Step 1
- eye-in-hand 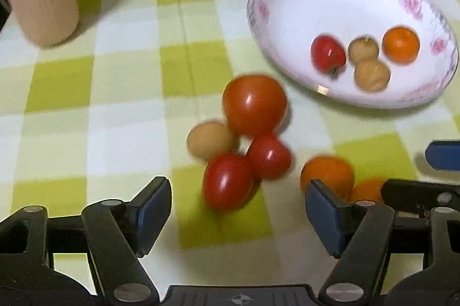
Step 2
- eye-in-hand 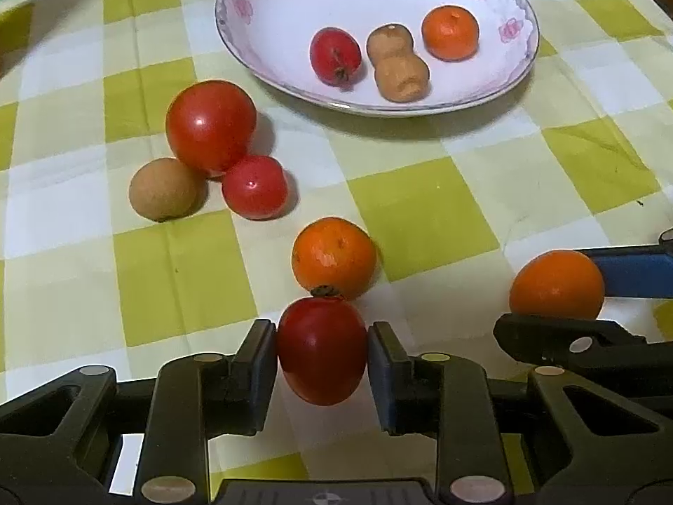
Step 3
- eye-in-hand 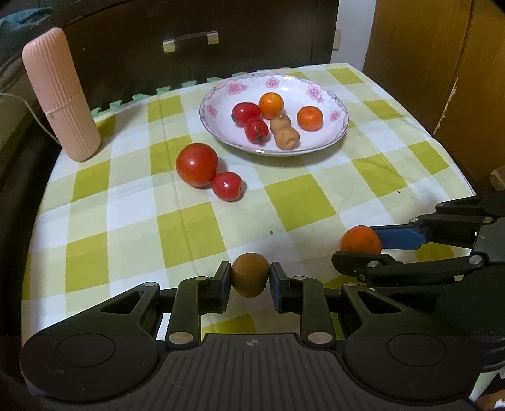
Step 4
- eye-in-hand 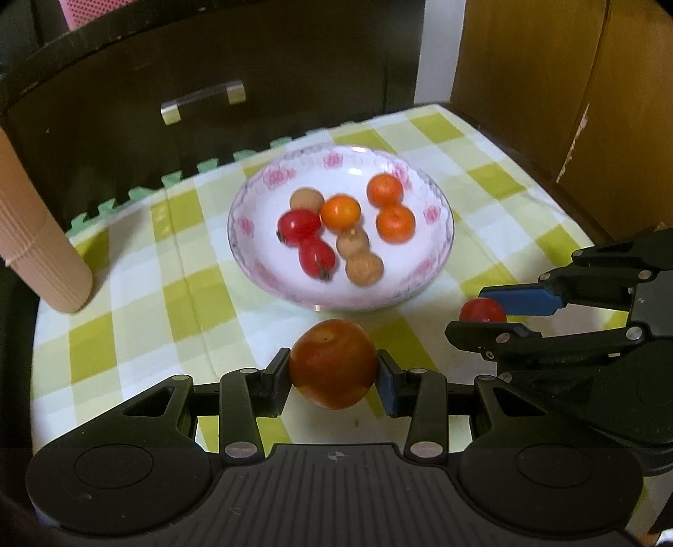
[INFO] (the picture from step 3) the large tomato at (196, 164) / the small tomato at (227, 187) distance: 36 millimeters.
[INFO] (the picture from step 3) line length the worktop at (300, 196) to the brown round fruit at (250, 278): 120 millimeters.
